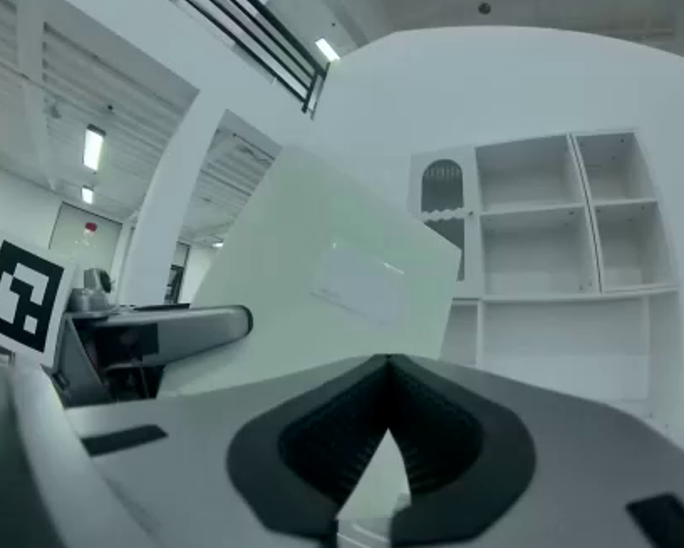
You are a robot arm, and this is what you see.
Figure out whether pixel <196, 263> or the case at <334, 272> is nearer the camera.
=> The case at <334, 272>.
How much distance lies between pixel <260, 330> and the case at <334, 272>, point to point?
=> 7.4cm.
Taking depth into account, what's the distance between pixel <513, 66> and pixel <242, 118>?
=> 187.8cm.
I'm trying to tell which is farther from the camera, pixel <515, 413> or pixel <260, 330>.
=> Pixel <260, 330>.
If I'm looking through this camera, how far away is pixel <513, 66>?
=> 101.0cm.
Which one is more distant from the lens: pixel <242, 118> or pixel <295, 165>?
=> Pixel <242, 118>.
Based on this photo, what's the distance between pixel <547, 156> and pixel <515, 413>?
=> 123.5cm.
